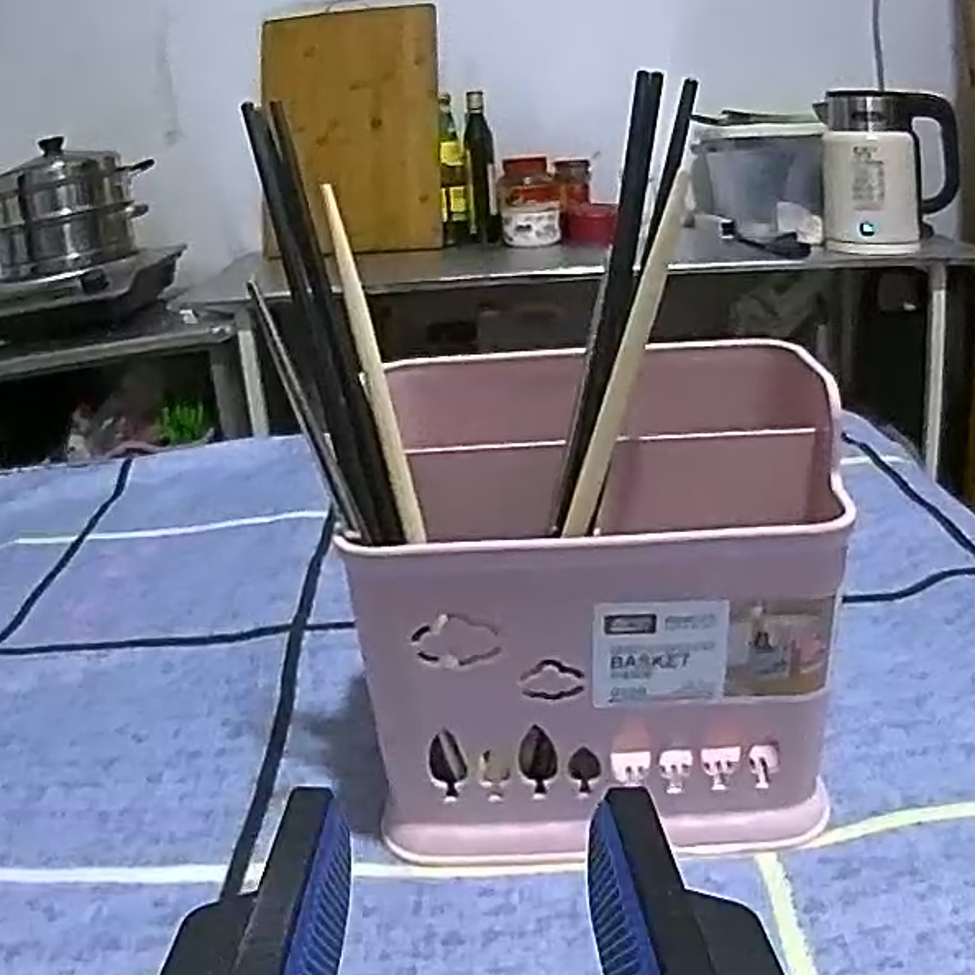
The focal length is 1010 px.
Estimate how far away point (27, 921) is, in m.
0.296
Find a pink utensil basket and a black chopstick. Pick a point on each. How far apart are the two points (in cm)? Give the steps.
Pink utensil basket: at (663, 655), depth ≈ 27.9 cm
Black chopstick: at (563, 499), depth ≈ 29.5 cm
Offset across the image ≈ 5.2 cm
Depth offset = 29.5 − 27.9 = 1.6 cm
Total distance = √(offset across the image² + depth offset²) = √(5.2² + 1.6²) = 5.4 cm
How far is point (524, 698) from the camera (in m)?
0.290
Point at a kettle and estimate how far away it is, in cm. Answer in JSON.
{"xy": [874, 151], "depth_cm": 121.6}
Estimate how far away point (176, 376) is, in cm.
141.0
